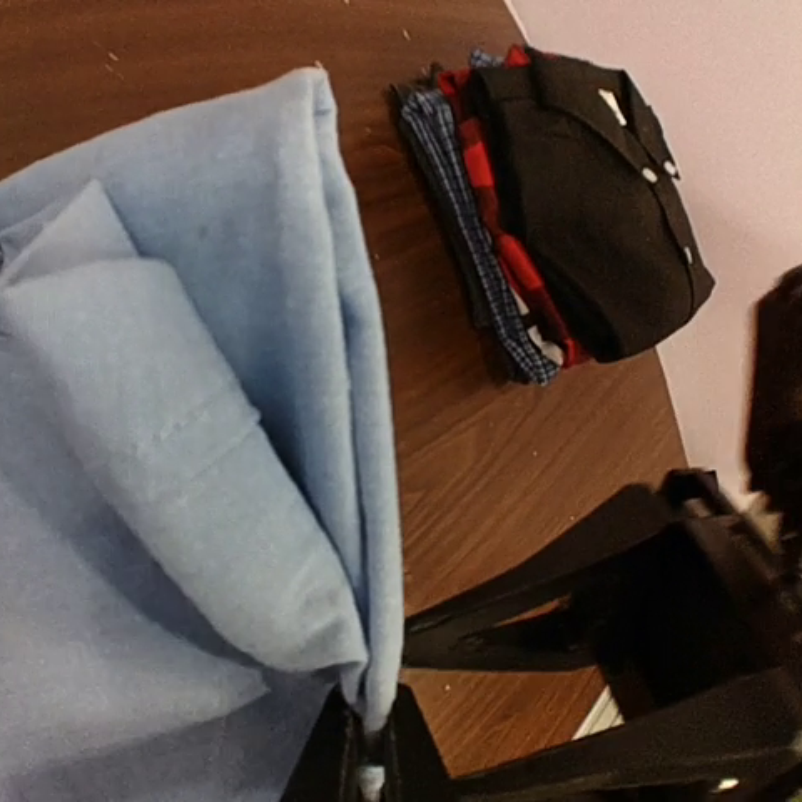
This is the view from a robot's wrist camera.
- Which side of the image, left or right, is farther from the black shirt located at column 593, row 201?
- left
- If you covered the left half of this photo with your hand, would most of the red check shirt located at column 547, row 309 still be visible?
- yes
